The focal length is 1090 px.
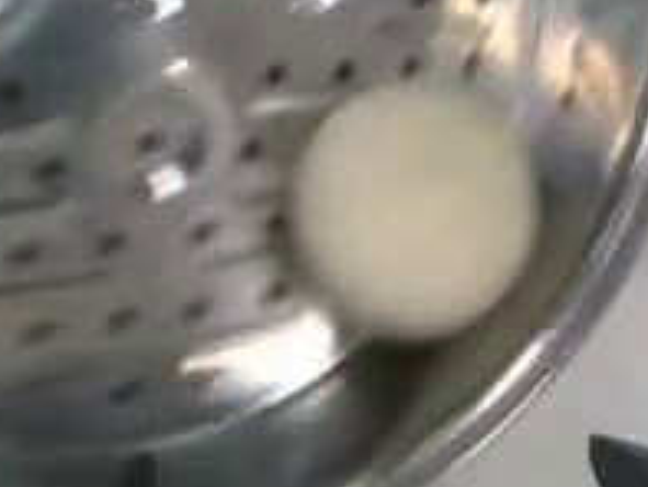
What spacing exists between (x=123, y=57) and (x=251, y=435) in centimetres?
11.5

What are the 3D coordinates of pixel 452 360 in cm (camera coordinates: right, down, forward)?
(3.6, 3.3, 31.0)

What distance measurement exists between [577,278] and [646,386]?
249mm

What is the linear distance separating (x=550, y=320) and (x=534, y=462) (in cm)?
24.9

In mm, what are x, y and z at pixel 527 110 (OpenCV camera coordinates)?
(66, -43, 350)

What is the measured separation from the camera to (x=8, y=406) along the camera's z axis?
31.3 centimetres

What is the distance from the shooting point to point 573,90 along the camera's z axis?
0.339m

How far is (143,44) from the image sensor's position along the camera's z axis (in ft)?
1.015

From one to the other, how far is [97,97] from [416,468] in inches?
5.29

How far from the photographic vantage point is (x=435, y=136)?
31.3 cm

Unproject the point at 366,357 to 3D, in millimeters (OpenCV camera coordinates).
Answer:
(13, 34, 335)

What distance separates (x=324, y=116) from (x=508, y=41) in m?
0.068

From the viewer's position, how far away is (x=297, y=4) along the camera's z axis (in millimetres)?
327

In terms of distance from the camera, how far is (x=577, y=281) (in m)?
0.308

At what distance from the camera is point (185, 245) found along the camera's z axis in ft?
1.073

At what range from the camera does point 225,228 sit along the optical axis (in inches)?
13.02

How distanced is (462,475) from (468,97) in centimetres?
27.2

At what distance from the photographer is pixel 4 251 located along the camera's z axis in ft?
0.997
